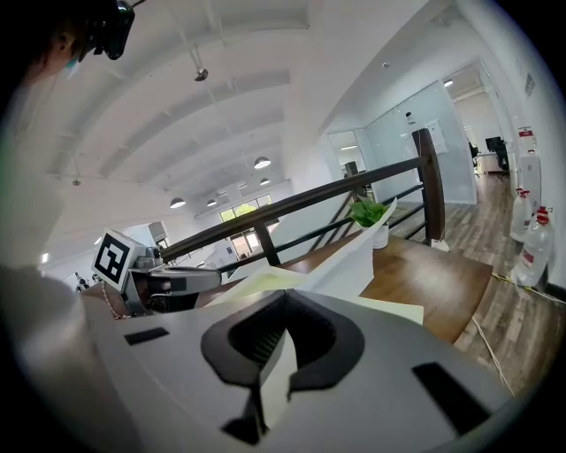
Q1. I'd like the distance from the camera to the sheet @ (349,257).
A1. 13 cm

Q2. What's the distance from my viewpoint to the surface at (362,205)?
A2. 45 cm

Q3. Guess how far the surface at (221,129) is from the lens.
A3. 309 cm

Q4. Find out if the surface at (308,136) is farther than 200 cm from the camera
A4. Yep

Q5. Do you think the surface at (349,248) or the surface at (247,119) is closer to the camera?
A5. The surface at (349,248)

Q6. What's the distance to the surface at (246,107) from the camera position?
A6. 267 cm

